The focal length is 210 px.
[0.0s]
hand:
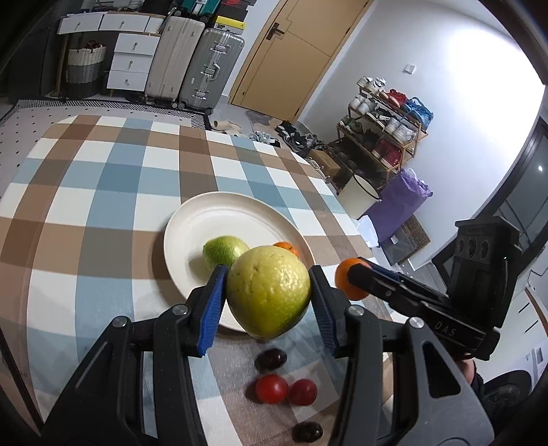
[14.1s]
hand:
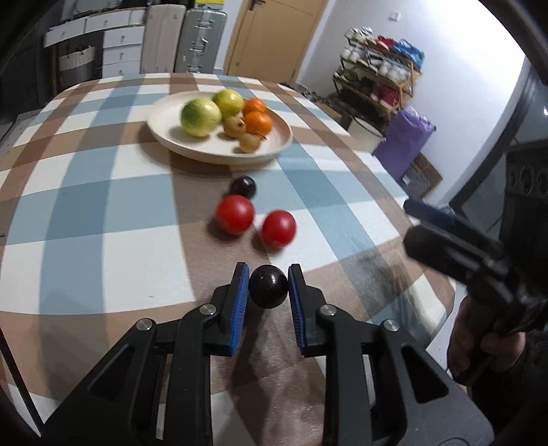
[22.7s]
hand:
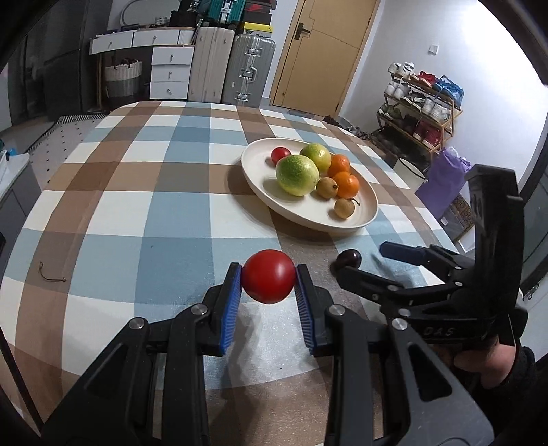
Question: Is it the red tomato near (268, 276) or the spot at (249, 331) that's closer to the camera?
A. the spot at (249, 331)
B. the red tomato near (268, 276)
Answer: B

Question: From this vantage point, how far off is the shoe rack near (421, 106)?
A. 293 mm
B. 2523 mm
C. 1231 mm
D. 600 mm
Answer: C

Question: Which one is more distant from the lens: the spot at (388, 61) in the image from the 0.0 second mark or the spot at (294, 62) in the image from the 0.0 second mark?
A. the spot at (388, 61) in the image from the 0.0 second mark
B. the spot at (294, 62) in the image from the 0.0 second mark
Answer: B

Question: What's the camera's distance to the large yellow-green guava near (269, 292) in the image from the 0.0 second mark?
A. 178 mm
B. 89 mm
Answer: B

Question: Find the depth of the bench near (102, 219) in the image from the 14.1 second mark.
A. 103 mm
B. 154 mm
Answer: B

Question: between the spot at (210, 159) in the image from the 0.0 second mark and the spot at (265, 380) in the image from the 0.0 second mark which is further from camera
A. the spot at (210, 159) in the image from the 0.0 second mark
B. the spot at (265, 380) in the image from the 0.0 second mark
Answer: A

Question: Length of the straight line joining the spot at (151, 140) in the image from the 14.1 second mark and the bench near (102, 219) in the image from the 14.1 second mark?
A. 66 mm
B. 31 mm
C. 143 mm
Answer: C

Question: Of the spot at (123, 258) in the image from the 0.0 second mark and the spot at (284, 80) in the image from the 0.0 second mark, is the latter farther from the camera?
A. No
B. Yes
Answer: B

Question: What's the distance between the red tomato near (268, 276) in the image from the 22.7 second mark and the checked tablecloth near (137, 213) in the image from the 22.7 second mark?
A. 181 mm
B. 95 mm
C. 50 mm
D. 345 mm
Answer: A

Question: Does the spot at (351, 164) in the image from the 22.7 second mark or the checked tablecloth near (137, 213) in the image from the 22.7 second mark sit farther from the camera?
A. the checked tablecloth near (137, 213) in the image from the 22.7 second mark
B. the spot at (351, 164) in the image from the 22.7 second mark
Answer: B

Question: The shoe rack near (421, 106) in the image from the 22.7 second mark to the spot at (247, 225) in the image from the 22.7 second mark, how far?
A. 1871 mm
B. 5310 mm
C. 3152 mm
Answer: A

